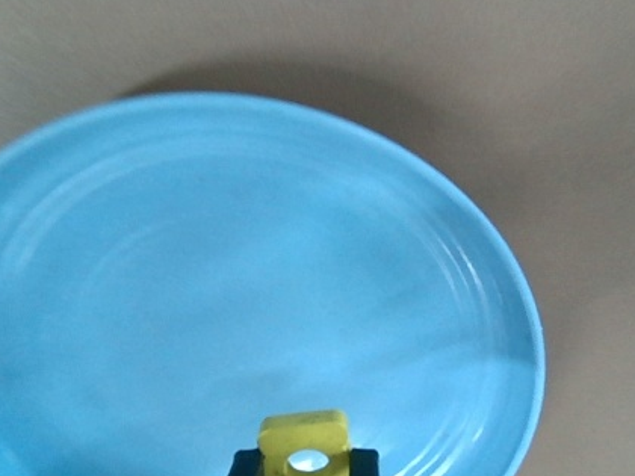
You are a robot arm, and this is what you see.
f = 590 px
> Estimate how far the surface at 195,80 lies from the surface at 195,455 in the physical scene.
133 mm
> What depth does the camera see the blue plate at 156,331 at? Not visible? Then just say "none".
193 mm
> distance camera the surface at 284,126
151 mm
